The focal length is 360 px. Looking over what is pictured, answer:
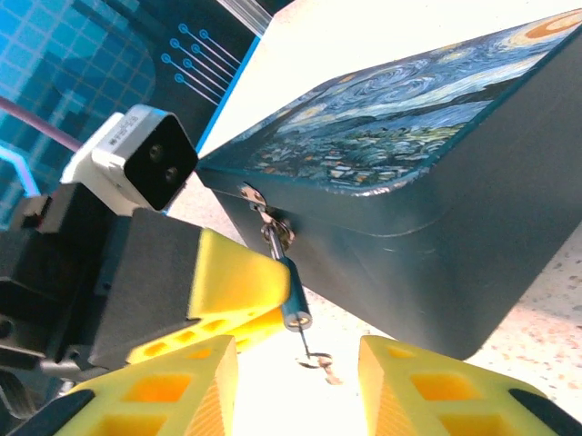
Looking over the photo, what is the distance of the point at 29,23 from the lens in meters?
0.598

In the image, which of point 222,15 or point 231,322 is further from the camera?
point 222,15

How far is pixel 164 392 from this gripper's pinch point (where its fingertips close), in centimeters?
3.4

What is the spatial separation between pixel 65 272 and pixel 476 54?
181 mm

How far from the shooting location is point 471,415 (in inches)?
2.32

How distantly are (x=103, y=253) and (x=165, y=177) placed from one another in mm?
61

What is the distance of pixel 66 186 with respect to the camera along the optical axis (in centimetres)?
13.8

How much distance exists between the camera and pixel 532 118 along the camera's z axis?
106 millimetres

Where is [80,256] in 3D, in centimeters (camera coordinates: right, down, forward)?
(-8.3, 1.4, 13.8)

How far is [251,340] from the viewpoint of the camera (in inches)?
6.14

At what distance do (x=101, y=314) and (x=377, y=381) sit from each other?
0.103 metres

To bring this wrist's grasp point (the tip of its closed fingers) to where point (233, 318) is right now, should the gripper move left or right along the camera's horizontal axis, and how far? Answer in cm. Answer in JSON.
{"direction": "left", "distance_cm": 2.3}

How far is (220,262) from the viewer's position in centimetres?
12.9

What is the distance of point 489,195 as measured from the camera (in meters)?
0.105

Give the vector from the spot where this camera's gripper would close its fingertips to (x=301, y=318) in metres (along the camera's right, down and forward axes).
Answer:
(0.002, 0.002, 0.043)

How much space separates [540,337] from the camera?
6.07 inches

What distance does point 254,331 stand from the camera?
0.485 feet

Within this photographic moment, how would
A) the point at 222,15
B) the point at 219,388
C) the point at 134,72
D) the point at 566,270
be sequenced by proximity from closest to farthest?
the point at 219,388, the point at 566,270, the point at 134,72, the point at 222,15

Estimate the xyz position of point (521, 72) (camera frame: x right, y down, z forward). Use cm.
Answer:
(6.9, -4.5, 10.5)

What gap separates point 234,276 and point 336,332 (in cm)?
13.6

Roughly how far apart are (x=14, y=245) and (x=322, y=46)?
452mm

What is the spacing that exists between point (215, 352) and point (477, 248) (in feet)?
0.274

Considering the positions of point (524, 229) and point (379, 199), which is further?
point (524, 229)

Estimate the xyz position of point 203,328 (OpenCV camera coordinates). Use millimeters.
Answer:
(-32, 39, 129)

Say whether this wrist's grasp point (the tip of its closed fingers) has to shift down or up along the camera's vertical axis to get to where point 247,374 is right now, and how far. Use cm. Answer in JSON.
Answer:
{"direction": "down", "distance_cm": 9.2}

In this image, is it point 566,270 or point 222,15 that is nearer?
point 566,270

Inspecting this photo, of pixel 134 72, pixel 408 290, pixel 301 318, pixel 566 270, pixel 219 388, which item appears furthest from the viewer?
pixel 134 72
